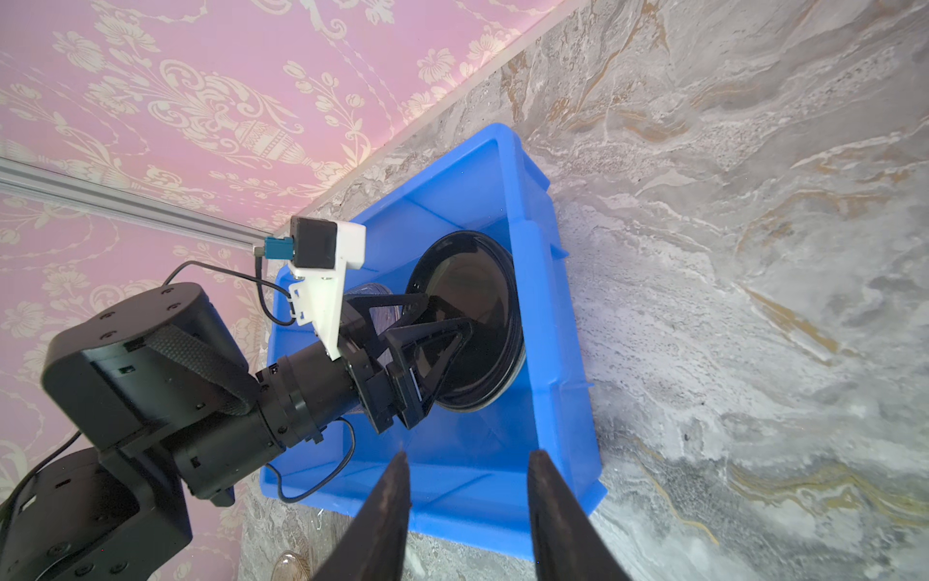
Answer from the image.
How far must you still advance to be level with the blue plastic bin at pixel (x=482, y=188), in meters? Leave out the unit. 0.222
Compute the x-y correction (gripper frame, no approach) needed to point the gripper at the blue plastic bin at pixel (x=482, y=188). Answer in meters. 0.013 right, 0.032 up
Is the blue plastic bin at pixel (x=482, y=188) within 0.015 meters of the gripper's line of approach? no
